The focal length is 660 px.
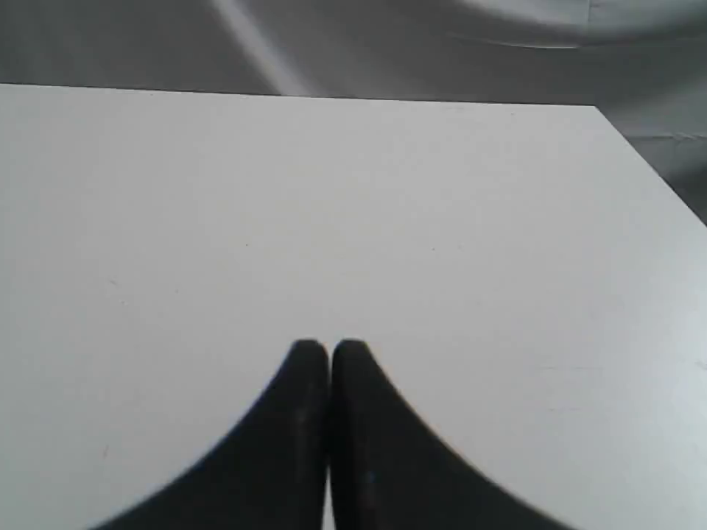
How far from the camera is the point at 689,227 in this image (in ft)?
1.841

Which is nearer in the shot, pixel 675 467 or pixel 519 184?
pixel 675 467

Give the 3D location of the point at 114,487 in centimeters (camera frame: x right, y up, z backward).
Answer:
(-10.4, -9.7, -28.6)

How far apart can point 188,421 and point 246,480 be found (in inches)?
10.29

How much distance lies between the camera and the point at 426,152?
0.620 meters

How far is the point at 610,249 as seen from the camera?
515 millimetres

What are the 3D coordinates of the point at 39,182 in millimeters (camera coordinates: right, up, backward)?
(-235, 62, -484)

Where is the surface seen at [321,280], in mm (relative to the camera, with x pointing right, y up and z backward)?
(-21, -10, -430)

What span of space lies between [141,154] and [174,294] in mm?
192

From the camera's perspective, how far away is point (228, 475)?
0.075m

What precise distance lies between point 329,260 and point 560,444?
18.7cm

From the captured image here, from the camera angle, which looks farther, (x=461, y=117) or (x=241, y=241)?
(x=461, y=117)

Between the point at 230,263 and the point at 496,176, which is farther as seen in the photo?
the point at 496,176

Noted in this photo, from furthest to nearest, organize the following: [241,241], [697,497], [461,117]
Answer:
1. [461,117]
2. [241,241]
3. [697,497]

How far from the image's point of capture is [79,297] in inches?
15.13

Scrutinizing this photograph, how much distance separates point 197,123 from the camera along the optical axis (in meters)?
0.607

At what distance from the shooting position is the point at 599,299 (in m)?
0.456

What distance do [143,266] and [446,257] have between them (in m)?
0.209

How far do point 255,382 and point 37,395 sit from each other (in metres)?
0.108

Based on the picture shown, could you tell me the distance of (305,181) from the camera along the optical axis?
1.769 feet

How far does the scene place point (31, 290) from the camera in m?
0.383

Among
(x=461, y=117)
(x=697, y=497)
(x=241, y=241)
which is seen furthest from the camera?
(x=461, y=117)

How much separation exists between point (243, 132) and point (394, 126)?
15.5 centimetres
